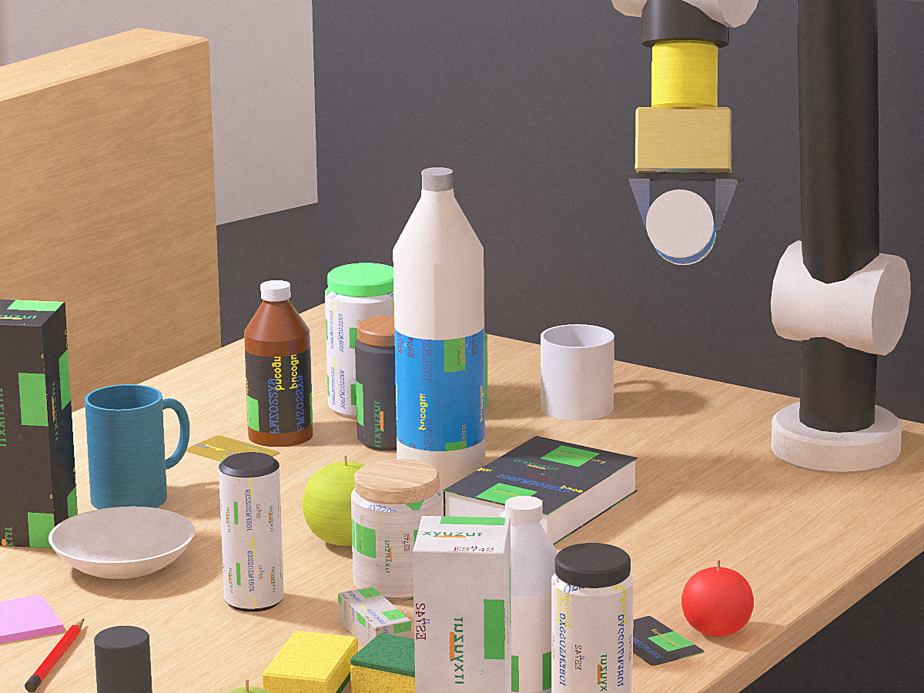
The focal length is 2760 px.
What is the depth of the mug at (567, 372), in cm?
287.3
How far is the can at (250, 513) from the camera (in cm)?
244.6
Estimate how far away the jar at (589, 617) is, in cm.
218.1
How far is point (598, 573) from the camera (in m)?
2.16
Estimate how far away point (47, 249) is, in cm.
376.2
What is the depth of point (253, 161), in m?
6.45
